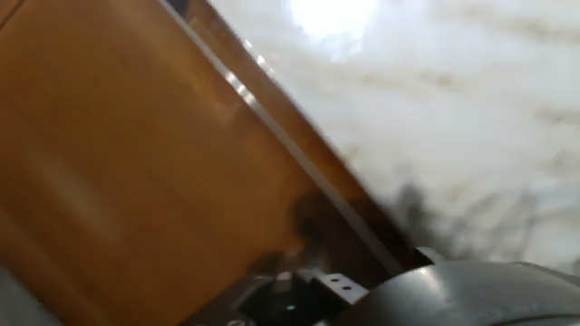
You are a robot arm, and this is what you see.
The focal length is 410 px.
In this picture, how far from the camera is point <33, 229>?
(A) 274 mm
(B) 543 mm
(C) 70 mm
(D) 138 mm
A
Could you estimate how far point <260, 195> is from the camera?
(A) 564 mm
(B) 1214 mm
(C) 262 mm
C
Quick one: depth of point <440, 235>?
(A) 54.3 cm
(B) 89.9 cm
A
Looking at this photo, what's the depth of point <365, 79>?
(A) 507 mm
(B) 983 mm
A
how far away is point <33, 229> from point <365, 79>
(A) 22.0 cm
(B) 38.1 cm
B
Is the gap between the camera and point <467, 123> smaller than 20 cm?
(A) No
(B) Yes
A
